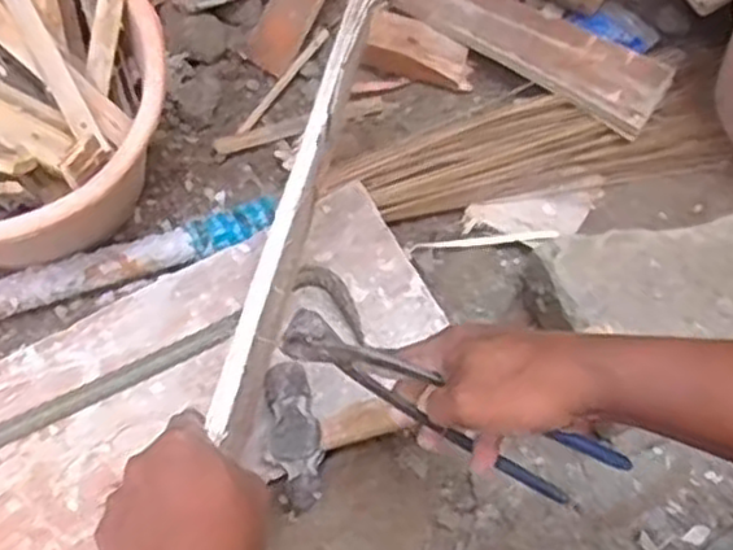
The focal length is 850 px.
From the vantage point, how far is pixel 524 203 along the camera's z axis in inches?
33.49

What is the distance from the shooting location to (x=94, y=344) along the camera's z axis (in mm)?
730

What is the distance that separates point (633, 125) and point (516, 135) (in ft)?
0.382

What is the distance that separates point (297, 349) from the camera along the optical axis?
20.46 inches

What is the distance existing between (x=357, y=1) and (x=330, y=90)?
0.071 metres

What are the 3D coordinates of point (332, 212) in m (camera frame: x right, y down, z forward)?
(-0.031, -0.058, 0.789)

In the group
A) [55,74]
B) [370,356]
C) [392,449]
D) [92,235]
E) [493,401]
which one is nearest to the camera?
[493,401]

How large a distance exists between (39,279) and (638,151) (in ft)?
1.928

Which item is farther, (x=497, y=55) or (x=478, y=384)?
(x=497, y=55)

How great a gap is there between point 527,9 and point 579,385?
23.84 inches

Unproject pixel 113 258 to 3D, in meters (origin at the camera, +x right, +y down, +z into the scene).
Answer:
(-0.227, -0.015, 0.776)

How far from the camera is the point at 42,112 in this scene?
64.3 centimetres

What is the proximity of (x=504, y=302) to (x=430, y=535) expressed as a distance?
225 mm

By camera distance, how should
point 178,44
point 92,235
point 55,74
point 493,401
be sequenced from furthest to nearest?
point 178,44 → point 92,235 → point 55,74 → point 493,401

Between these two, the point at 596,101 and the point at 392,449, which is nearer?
the point at 392,449

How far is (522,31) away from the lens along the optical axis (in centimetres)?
90.9

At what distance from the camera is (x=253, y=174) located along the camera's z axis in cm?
87.0

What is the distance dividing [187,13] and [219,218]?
265mm

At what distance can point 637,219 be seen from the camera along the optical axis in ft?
2.816

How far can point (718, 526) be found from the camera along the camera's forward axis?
0.759m

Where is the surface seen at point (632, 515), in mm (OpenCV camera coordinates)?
(235, 212, 748)

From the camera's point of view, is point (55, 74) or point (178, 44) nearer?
point (55, 74)

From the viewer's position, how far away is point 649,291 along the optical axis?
70.4 centimetres
